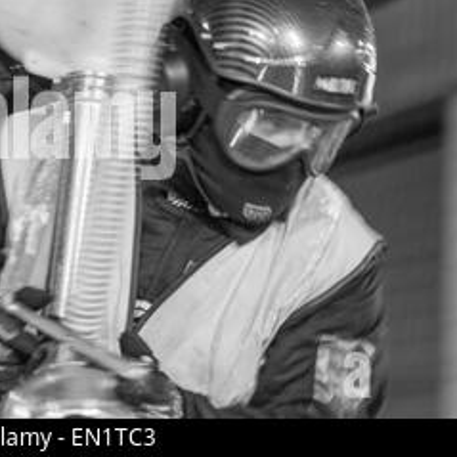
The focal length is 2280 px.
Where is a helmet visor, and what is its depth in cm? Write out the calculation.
Position in the image: (278, 136)
Edges: (217, 129), (341, 144)
Span in pixels = √((341 - 217)² + (144 - 129)²) = 125 px
Real span ≈ 14.9 cm
Depth = focal length × real span / span in pixels = 2280 × 14.9 / 125 = 271.8 cm
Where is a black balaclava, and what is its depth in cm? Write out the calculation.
Position in the image: (217, 163)
Edges: (173, 35), (266, 222)
Span in pixels = √((266 - 173)² + (222 - 35)²) = 209 px
Real span ≈ 25.3 cm
Depth = focal length × real span / span in pixels = 2280 × 25.3 / 209 = 276.0 cm
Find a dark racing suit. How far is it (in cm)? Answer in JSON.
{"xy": [171, 255], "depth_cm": 280.0}
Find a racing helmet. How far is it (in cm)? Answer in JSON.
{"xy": [278, 52], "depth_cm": 267.7}
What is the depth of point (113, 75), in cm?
274.1
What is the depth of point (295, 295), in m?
2.80
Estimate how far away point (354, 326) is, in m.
2.83
